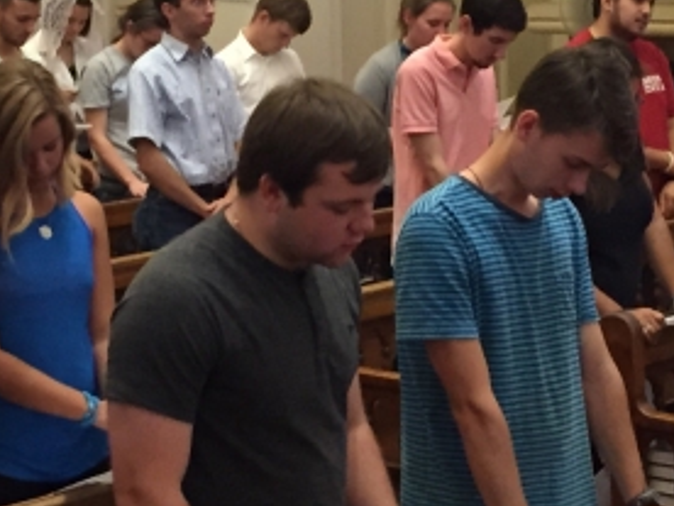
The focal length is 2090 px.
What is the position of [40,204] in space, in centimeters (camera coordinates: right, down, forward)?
(-58, -10, 408)

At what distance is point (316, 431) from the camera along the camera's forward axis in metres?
3.03

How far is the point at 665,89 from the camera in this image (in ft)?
25.0

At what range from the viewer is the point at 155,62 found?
7.31 m

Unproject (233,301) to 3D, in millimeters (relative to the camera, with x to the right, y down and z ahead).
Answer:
(-145, 68, 2906)

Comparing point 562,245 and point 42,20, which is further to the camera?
point 42,20

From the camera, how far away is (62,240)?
13.5 ft

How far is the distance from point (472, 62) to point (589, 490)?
2.98 m

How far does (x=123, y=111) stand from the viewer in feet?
26.6

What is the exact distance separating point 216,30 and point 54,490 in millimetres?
7868

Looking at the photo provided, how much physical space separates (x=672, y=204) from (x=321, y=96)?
4548 mm

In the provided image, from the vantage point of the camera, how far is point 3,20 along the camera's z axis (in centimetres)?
788

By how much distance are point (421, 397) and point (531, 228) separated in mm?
352

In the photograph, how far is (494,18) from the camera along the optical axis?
6.37 metres

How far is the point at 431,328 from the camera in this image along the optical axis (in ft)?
11.4

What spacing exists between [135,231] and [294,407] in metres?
4.43

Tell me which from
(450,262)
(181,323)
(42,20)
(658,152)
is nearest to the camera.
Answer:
(181,323)

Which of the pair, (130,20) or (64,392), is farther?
(130,20)

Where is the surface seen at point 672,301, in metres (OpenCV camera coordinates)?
(0.95, 0.14, 5.93)

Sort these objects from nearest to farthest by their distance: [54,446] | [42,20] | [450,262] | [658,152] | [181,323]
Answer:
1. [181,323]
2. [450,262]
3. [54,446]
4. [658,152]
5. [42,20]

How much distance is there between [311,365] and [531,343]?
0.67 metres

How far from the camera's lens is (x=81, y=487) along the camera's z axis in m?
3.93

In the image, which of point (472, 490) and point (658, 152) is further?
point (658, 152)
